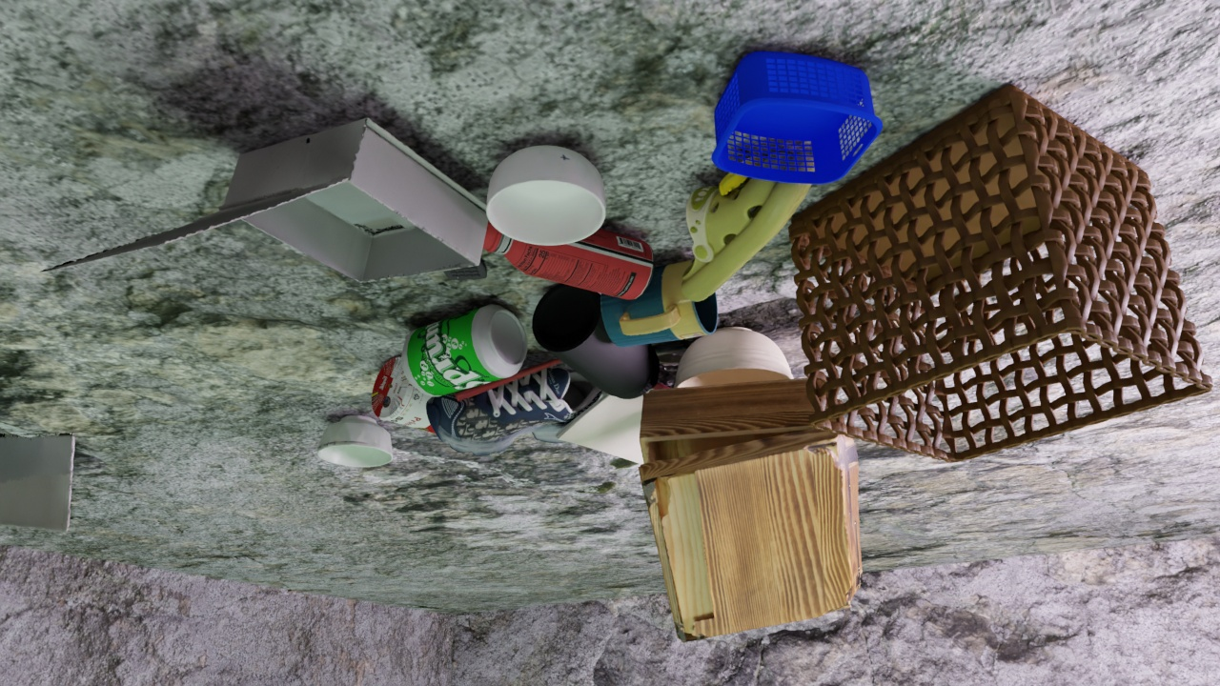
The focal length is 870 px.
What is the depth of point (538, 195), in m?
0.74
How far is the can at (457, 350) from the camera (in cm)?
104.5
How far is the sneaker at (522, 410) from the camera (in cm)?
115.4
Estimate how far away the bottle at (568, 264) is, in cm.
85.7
